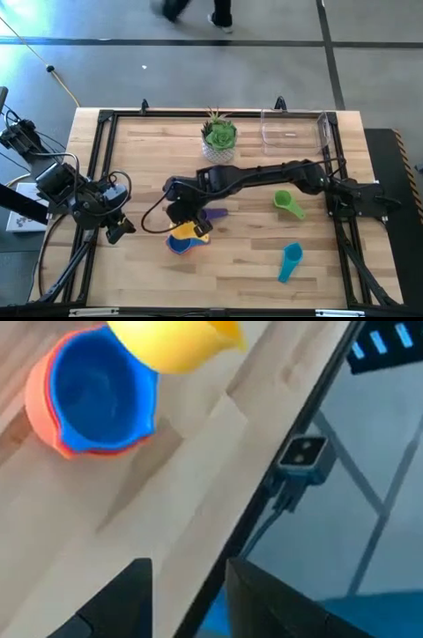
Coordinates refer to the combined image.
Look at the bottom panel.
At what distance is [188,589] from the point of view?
0.409 meters

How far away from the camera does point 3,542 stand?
29.6 cm

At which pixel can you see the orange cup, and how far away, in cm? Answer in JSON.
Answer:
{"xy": [90, 391], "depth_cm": 31.6}

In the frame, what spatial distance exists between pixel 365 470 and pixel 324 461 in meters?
1.869

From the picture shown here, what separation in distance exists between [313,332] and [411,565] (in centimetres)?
231.6

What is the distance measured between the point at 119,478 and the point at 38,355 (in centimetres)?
11.2

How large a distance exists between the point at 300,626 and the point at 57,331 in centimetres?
31.5

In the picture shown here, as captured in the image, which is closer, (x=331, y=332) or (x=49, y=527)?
(x=49, y=527)

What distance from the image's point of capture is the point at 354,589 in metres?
2.166

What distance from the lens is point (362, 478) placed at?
220.0 cm

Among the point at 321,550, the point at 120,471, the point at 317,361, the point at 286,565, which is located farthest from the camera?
the point at 321,550

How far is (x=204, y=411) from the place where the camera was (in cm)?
42.2

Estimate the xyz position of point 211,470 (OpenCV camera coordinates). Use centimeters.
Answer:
(-0.2, -0.9, 42.8)

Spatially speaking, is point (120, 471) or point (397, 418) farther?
point (397, 418)

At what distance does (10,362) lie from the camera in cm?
30.0

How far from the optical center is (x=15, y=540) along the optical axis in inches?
11.88

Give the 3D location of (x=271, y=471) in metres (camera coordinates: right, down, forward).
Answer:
(0.061, -0.008, 0.480)

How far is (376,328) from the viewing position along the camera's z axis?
0.807 meters
